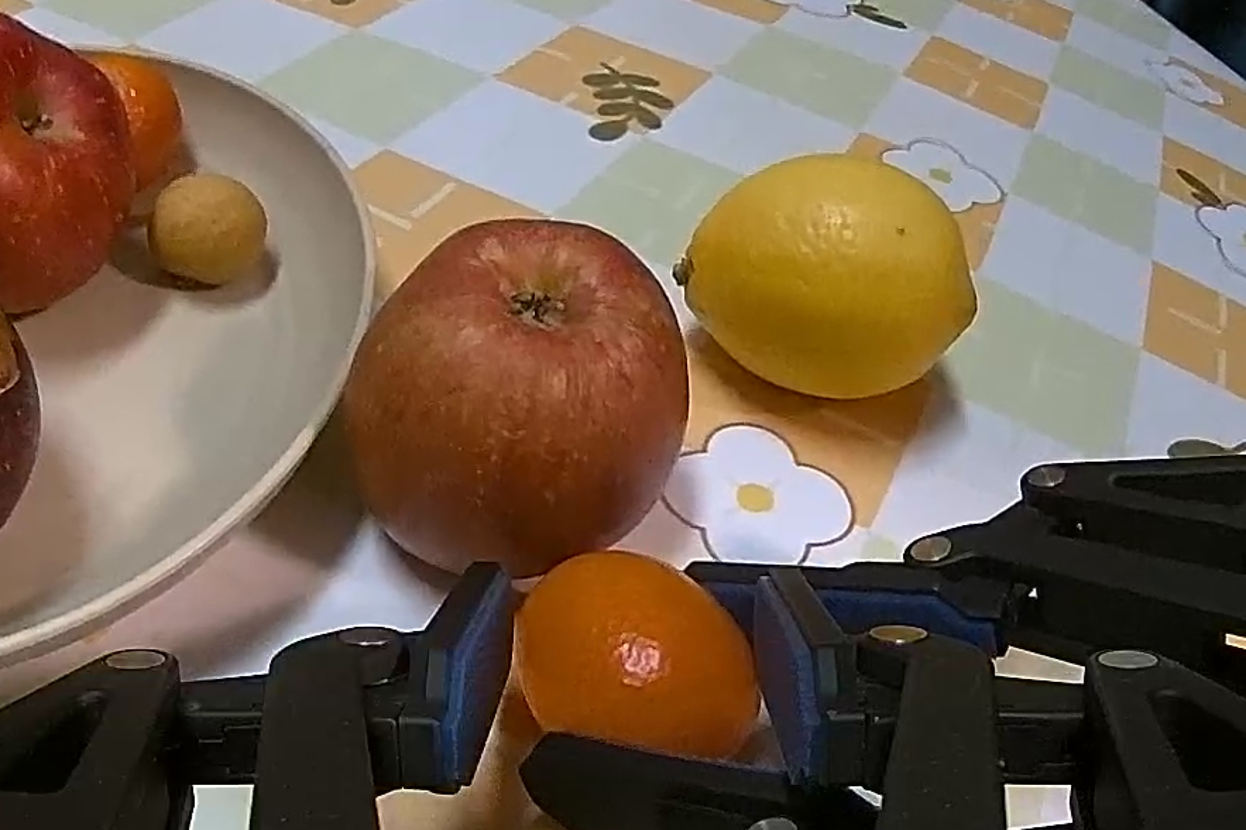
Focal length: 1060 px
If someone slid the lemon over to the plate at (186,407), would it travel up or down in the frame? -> Down
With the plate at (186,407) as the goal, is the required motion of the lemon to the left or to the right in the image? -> Left
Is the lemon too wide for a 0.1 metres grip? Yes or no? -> No
